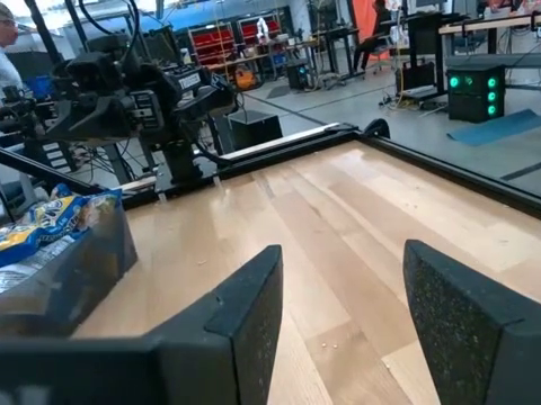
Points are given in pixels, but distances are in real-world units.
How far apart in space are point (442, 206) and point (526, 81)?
3463mm

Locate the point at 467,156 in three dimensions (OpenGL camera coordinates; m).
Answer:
(1.403, 0.326, -2.480)

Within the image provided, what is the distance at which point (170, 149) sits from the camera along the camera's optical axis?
710 mm

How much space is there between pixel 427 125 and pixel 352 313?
3430 mm

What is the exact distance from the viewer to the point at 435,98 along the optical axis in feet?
12.743

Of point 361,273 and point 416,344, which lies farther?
point 361,273

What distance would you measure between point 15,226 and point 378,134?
62.5cm

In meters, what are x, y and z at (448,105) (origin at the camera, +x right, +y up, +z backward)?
(1.708, 0.939, -3.363)

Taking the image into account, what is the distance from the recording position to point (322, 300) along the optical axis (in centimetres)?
33.4

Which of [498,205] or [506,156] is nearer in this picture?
[498,205]

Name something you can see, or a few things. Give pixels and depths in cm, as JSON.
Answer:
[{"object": "table", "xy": [340, 264], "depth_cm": 37.8}]

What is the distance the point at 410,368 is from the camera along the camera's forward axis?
246mm

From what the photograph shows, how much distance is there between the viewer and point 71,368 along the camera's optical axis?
3.7cm

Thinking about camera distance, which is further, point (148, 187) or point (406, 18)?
point (406, 18)

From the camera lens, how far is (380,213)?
18.01 inches

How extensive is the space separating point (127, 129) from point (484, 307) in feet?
1.844

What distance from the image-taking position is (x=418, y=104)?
3980 mm

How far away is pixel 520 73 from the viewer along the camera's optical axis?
121.57 inches
